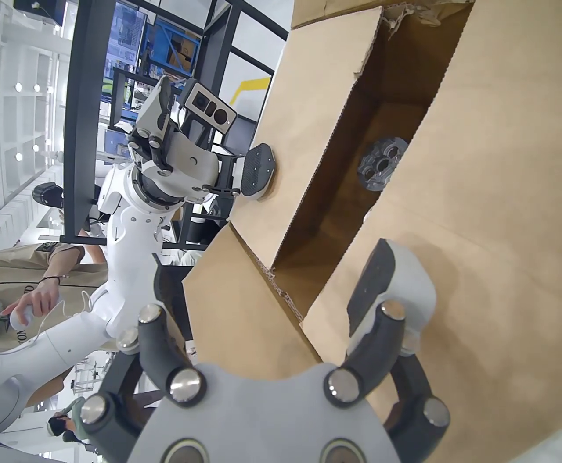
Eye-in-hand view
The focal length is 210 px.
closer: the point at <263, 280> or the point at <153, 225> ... The point at <263, 280>
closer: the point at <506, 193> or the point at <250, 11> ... The point at <506, 193>
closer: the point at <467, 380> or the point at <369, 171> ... The point at <467, 380>
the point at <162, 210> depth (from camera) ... 28.6 centimetres
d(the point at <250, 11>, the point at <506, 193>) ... 79.6 centimetres
